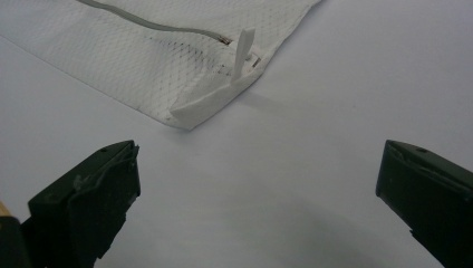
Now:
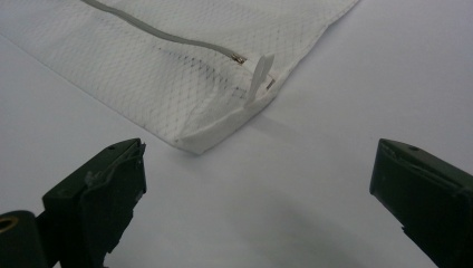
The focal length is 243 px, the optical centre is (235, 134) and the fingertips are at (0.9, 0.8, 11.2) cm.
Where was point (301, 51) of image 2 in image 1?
[286, 30]
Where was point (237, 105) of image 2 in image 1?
[223, 82]
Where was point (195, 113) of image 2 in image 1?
[185, 91]
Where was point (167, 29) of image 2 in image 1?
[158, 20]
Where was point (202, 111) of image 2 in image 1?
[191, 89]
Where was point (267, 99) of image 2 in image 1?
[253, 76]
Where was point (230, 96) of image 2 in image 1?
[216, 73]
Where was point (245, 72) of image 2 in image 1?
[232, 51]
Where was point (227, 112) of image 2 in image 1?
[214, 88]
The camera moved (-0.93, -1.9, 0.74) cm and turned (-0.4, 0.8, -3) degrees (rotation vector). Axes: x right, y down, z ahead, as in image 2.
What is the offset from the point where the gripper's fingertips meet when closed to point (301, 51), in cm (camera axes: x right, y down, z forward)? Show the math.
In image 1: (286, 30)
Lens distortion: small
Without the rotation = (286, 30) rotated by (0.4, -0.8, 3) degrees = (288, 31)
Disparity in y = 31 − 51 = -20 px
Pixels from centre = 31 − 134 = -103 px
Depth = (focal length × move down − pixels from centre × move ahead) / disparity = (243 × (-1.9) − (-103) × 0.74) / (-20) = (-461.7 − (-76.22)) / (-20) = -385.48 / (-20) = 19.3 cm
Right of the camera = (x − centre x) × depth / focal length = (301 − 235) × 19.3 / 243 = 5.2 cm
Down from the camera = (y − centre y) × depth / focal length = (51 − 134) × 19.3 / 243 = -6.6 cm
Offset = (right, down, depth) − fingertips = (5.2, -6.6, 19.3) − (0.9, 0.8, 11.2) = (4.3, -7.4, 8.1) cm
Between the fingers? no
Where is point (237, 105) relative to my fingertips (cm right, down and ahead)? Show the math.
In image 1: (223, 82)
Lens distortion: small
Without the rotation = (223, 82) rotated by (0.4, -0.8, 3) degrees = (222, 80)
Disparity in y = 80 − 105 = -25 px
Pixels from centre = 80 − 134 = -54 px
Depth = (focal length × move down − pixels from centre × move ahead) / disparity = (243 × (-1.9) − (-54) × 0.74) / (-25) = (-461.7 − (-39.96)) / (-25) = -421.74 / (-25) = 16.9 cm
Right of the camera = (x − centre x) × depth / focal length = (237 − 235) × 16.9 / 243 = 0.1 cm
Down from the camera = (y − centre y) × depth / focal length = (105 − 134) × 16.9 / 243 = -2.0 cm
Offset = (right, down, depth) − fingertips = (0.1, -2.0, 16.9) − (0.9, 0.8, 11.2) = (-0.8, -2.8, 5.7) cm
Between the fingers? no
